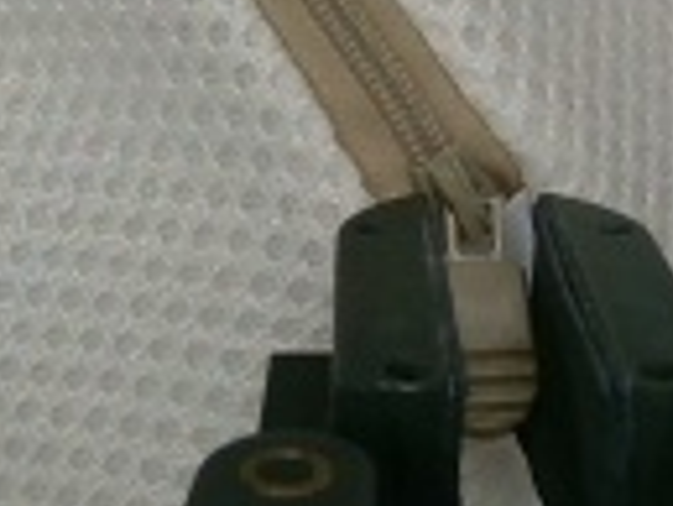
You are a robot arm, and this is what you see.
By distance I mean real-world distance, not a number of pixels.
1. What's the length of the vector from pixel (96, 237) to pixel (284, 367)? Round it.
0.03 metres
2. What is the distance between pixel (539, 91) and pixel (169, 86), measured point to point? Round it.
0.03 metres
3. What's the range from the camera to pixel (284, 367)?
A) 0.08 metres B) 0.05 metres
A
4. Could you estimate how far pixel (539, 91) is from the camera?
A) 0.10 metres B) 0.21 metres
A
5. Of pixel (2, 503) and pixel (571, 383), which one is farther from the camera?
A) pixel (571, 383) B) pixel (2, 503)
B
6. what's the real distance pixel (2, 503) to pixel (571, 383)
A) 0.04 metres B) 0.05 metres
B
